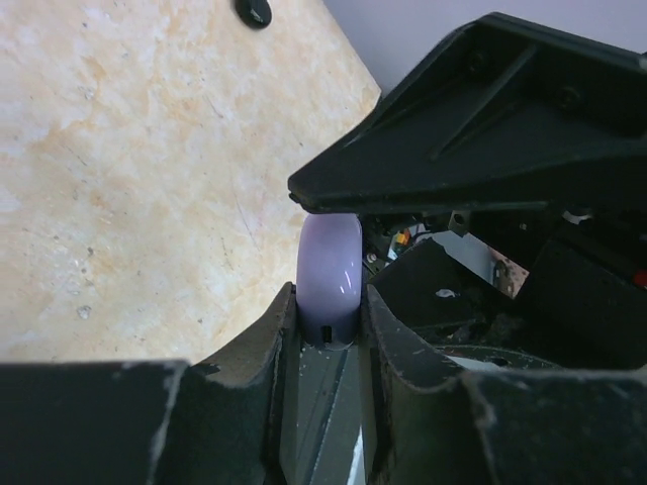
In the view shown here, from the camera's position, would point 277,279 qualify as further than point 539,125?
Yes

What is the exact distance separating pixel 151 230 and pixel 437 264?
0.783 ft

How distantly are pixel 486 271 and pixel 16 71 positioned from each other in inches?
33.79

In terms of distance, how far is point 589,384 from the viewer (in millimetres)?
33

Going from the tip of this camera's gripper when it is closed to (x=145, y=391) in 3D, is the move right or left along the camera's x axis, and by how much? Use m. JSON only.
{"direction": "left", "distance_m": 0.017}

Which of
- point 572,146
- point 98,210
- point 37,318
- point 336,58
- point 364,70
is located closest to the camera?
point 572,146

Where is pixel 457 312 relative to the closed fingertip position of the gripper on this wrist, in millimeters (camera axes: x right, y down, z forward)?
(54, 11, 19)

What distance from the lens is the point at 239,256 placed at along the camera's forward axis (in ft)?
1.258

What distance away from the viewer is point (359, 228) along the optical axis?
0.417 ft

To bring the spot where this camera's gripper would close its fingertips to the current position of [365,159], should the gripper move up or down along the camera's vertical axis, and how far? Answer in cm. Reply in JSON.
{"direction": "up", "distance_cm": 4.2}

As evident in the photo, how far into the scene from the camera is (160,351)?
0.304m

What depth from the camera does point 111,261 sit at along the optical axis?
292 millimetres

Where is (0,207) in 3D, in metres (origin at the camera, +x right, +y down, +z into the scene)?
(-0.209, -0.023, 0.249)

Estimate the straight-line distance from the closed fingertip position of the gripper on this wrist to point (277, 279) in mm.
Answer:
271

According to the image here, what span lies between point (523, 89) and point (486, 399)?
0.353 feet

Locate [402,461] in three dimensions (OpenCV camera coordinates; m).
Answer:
(0.012, 0.036, 0.065)

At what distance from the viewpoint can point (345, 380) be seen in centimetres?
44.6

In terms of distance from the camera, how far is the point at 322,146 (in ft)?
1.755

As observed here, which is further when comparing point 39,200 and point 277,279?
point 277,279

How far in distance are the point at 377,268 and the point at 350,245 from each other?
16.87 inches

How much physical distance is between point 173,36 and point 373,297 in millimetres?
378

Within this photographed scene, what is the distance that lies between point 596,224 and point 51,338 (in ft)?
1.007

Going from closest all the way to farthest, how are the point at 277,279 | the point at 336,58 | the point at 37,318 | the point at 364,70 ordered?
the point at 37,318, the point at 277,279, the point at 336,58, the point at 364,70

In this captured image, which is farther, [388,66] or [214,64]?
[388,66]

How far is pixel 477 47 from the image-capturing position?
12.1cm

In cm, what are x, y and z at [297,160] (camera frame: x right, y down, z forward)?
(-3.8, -10.2, 48.5)

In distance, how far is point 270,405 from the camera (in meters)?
0.074
